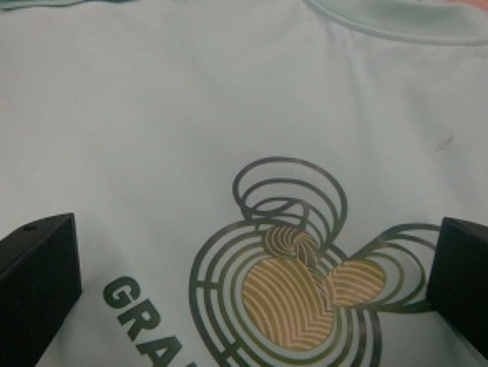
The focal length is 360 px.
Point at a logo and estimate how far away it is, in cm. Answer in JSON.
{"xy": [289, 296], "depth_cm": 9.3}
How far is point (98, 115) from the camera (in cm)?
12.1
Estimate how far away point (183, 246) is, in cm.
10.0
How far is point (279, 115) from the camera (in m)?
0.12
